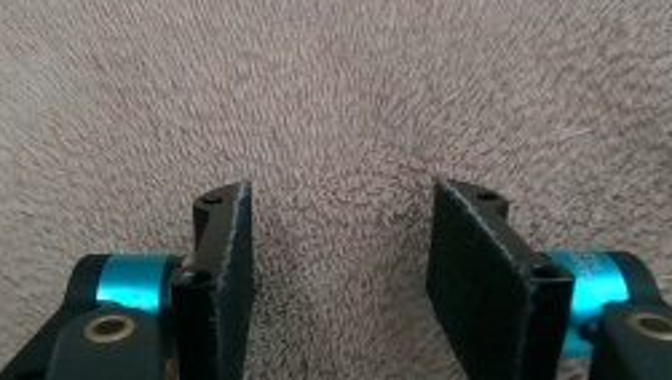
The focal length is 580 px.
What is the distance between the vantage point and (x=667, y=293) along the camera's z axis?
0.343 ft

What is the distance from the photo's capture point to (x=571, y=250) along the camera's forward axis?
0.102 m

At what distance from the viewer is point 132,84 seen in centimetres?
13.7

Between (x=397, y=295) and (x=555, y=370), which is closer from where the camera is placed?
(x=555, y=370)

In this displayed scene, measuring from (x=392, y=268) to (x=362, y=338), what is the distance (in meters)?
0.013

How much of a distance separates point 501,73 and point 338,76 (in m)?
0.037

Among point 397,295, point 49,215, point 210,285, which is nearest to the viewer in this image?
point 210,285

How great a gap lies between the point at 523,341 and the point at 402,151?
0.051 m

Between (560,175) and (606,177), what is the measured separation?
0.016m

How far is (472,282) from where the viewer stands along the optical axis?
85mm

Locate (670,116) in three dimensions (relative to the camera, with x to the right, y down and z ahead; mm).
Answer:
(71, -16, 131)

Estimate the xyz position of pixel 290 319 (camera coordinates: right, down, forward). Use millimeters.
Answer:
(-8, 22, 98)

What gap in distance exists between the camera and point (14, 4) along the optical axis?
14.6cm

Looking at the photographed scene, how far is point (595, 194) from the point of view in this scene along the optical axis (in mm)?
123

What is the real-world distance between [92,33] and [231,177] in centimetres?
6.1

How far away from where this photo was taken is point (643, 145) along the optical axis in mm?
129

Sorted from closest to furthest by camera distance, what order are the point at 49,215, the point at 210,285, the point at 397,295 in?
the point at 210,285, the point at 397,295, the point at 49,215

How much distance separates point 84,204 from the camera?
0.125 m

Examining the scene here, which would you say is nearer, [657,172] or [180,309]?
[180,309]

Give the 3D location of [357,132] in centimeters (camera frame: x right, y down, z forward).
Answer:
(0.4, -1.2, 12.4)

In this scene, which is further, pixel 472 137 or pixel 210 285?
pixel 472 137

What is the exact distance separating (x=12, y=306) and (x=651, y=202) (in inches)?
5.06

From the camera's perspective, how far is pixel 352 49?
0.459 feet
